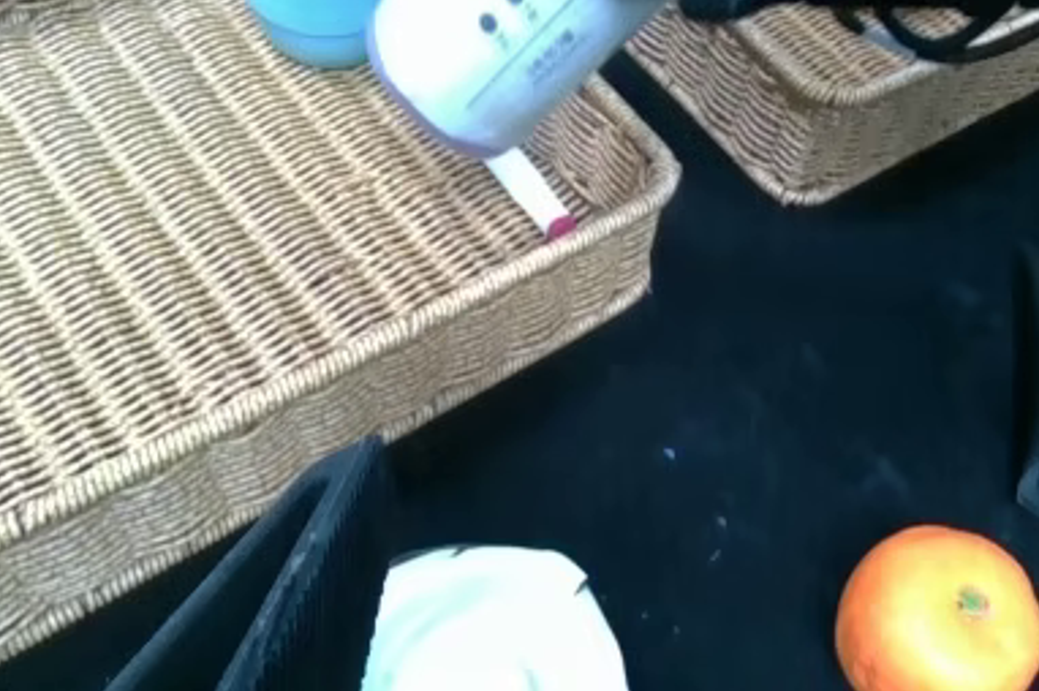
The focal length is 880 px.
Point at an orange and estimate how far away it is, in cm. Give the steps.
Pixel: (942, 629)
Edge pixels: (846, 582), (1035, 677)
Size in the image = √((1035 − 846)² + (677 − 582)²) = 212 px
Physical size ≈ 7.3 cm
Depth = focal length × physical size / size in the image = 880 × 7.3 / 212 = 30.3 cm
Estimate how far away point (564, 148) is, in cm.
40.5
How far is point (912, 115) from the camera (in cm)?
46.1
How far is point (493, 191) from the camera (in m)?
0.42
